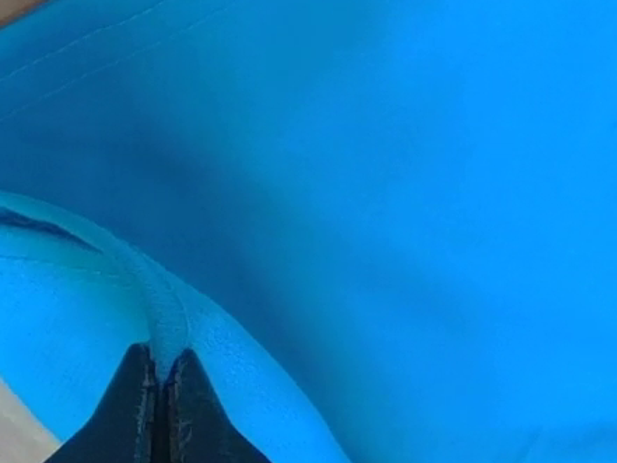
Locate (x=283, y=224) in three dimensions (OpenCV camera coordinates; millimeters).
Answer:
(-7, -2, 234)

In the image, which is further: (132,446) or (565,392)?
(565,392)

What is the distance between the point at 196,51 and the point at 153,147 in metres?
0.025

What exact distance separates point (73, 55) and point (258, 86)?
0.044 meters

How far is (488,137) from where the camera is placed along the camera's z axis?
0.806 feet

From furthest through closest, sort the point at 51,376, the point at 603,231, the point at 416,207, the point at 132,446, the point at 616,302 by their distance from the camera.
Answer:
the point at 616,302 > the point at 603,231 > the point at 416,207 > the point at 51,376 > the point at 132,446

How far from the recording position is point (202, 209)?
0.221 m

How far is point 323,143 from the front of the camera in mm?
225

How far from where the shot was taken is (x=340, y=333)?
26.5cm

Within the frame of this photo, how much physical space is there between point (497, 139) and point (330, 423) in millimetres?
101

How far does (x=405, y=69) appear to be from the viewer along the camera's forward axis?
0.729 feet

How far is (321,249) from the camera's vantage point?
0.244 metres

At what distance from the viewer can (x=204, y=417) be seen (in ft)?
0.349

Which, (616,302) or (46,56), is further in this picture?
(616,302)

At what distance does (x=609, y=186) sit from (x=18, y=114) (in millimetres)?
172

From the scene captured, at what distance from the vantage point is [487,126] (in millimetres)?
244

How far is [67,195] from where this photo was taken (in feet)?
0.666

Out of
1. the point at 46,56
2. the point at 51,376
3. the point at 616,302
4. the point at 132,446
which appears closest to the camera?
the point at 132,446

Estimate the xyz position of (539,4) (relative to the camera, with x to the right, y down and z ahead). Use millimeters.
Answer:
(54, -54, 228)

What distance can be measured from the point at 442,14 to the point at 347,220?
0.057 meters

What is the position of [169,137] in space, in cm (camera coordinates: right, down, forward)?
(-3.2, -2.1, 20.6)

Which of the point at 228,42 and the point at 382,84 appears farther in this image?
the point at 382,84

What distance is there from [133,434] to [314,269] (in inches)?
5.88
